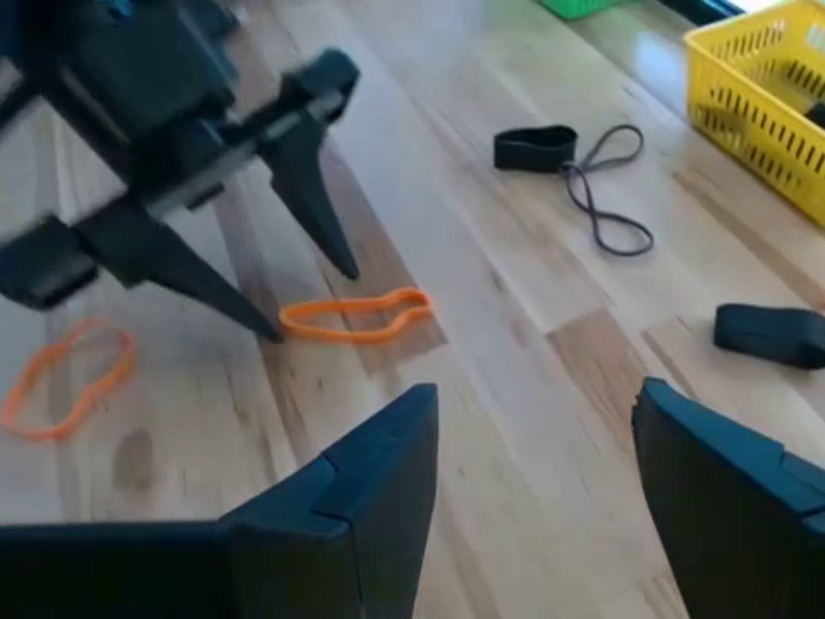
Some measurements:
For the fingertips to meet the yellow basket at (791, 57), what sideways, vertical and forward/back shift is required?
Right: 20.4 cm; up: 8.5 cm; forward: 33.8 cm

